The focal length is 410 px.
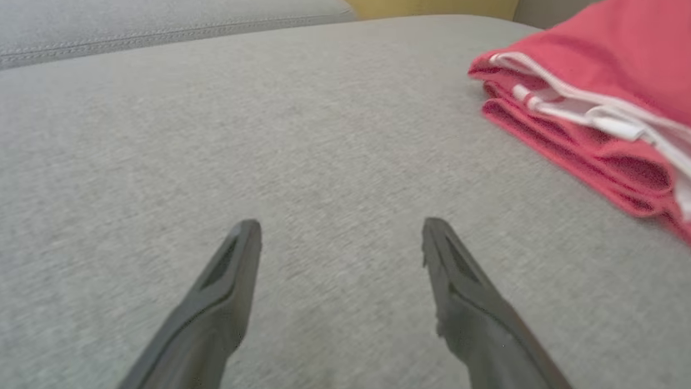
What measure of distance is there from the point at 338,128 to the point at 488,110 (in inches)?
3.83

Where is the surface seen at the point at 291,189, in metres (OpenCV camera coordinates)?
(-0.021, -0.002, 0.160)

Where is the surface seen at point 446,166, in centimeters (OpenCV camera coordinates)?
(4.6, -1.3, 18.9)

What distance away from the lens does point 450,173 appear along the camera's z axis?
184mm

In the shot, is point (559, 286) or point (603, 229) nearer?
point (559, 286)

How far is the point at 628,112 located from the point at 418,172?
4.08 inches

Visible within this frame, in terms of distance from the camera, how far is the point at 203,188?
15.4 cm

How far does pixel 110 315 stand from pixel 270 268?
0.046 meters

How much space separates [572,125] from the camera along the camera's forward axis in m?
0.200

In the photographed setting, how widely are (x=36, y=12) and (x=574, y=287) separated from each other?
0.538m

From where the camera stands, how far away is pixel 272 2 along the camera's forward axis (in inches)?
21.80

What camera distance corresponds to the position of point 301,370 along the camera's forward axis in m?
0.106

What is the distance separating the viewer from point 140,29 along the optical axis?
44.5cm

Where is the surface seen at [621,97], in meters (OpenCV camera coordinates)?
(0.133, -0.047, 0.196)

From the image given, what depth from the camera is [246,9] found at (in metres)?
0.524

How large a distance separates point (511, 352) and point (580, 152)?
16.1 cm

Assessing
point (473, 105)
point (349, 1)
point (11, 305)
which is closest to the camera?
point (11, 305)

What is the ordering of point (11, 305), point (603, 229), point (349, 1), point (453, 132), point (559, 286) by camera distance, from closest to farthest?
1. point (11, 305)
2. point (559, 286)
3. point (603, 229)
4. point (453, 132)
5. point (349, 1)

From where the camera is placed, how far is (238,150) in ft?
0.580

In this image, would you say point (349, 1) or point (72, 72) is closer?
point (72, 72)

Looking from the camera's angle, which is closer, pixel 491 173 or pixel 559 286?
pixel 559 286

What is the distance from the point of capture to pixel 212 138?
18.2cm

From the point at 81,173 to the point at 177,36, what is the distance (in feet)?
1.208
